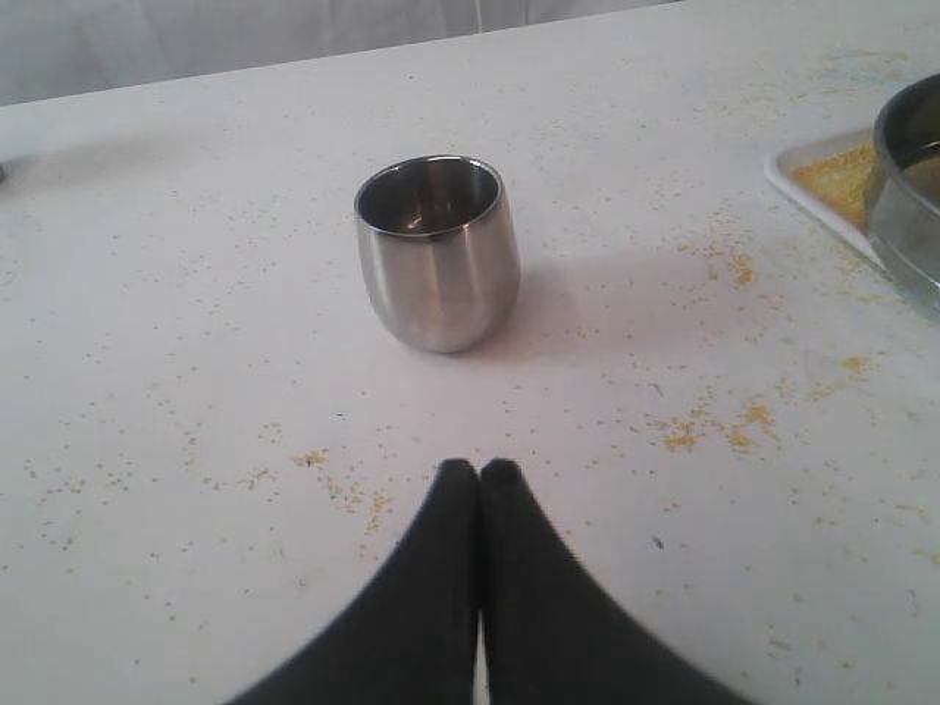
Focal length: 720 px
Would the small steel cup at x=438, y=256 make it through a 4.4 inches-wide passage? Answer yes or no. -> yes
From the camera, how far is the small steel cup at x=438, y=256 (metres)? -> 0.306
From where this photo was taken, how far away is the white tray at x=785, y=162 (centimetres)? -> 44.0
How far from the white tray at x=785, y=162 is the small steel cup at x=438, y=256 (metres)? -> 0.253
